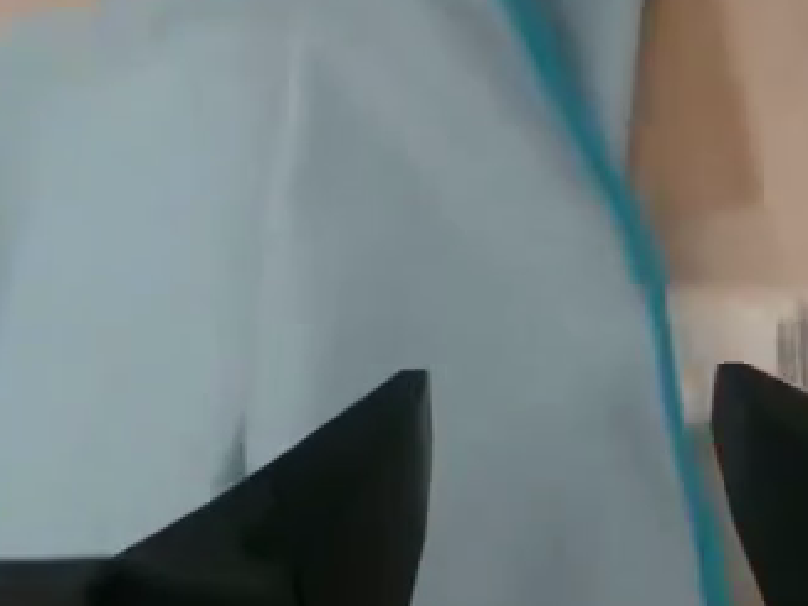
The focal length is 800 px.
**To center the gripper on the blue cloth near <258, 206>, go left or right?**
left

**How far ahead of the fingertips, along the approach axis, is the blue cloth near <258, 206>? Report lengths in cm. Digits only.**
9.5

